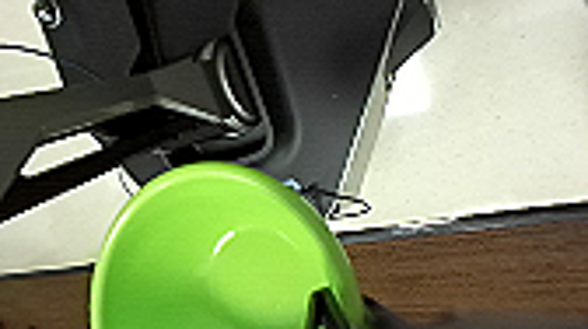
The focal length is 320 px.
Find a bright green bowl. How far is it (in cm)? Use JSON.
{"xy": [222, 250], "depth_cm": 19.5}
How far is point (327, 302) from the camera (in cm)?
14.1
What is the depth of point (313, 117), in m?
0.44
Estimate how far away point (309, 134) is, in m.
0.44
